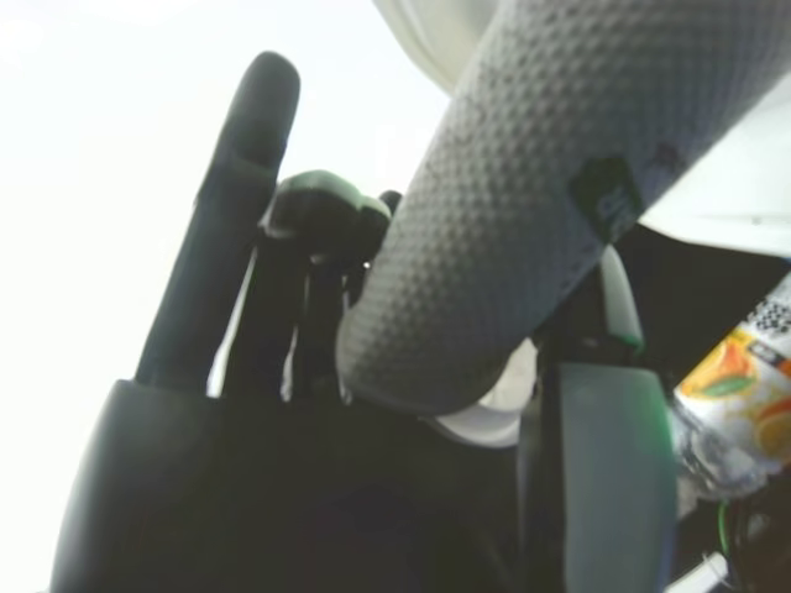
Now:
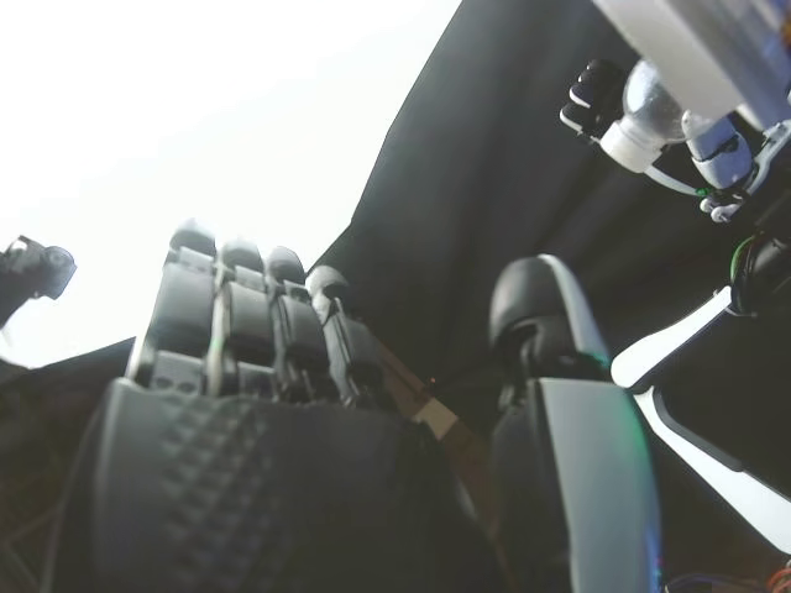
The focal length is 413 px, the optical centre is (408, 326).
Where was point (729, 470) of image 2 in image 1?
out of view
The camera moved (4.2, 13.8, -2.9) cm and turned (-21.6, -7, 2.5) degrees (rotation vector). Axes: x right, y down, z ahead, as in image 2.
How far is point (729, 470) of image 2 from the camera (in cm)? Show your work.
Match in image 1: out of view, so can't triangulate
Depth by eye: about 43.2 cm
